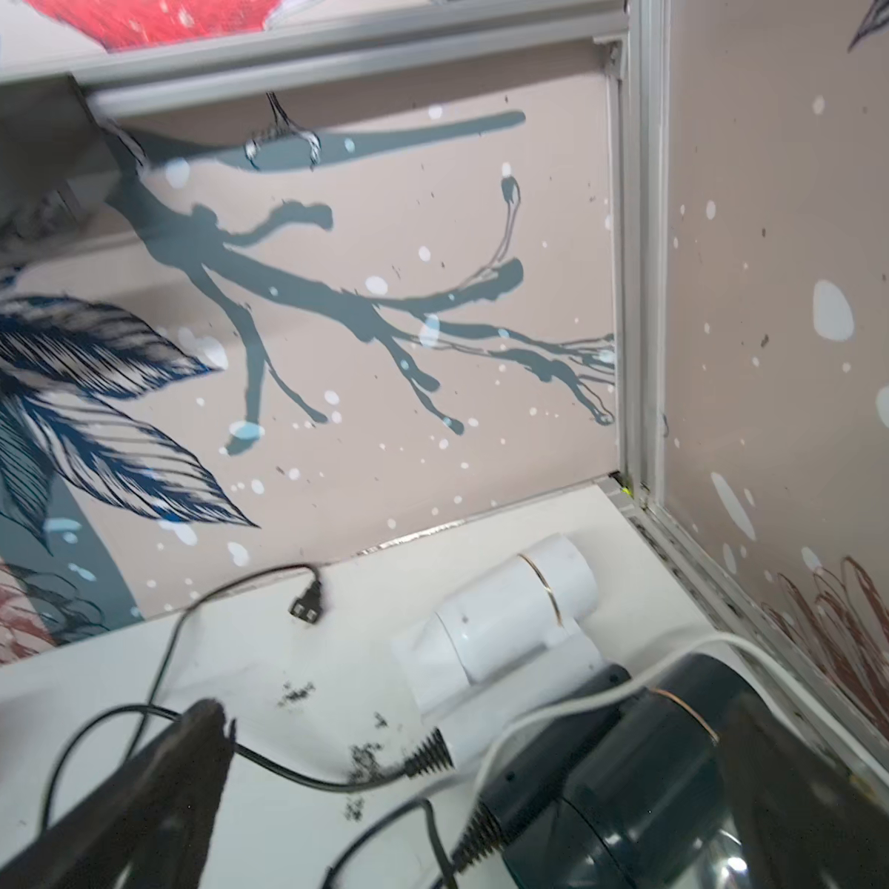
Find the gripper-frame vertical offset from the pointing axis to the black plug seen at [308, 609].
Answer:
It's 24.6 cm down.
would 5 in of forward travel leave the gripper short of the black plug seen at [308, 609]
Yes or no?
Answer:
yes
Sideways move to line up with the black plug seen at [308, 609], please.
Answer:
15.5 cm left or so.
